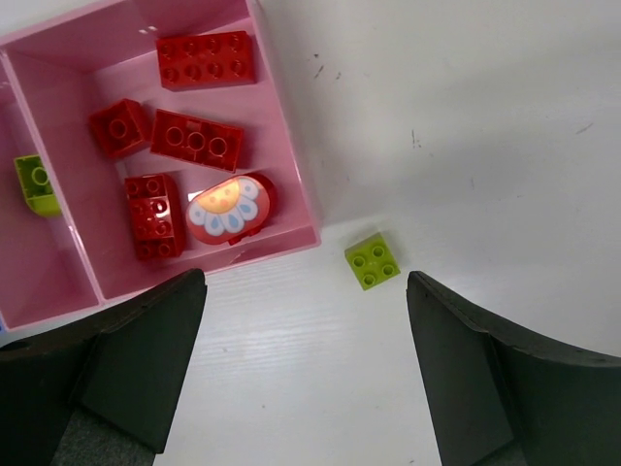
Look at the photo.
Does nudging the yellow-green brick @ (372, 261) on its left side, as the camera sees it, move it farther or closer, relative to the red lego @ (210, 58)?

farther

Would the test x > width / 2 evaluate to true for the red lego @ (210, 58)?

no

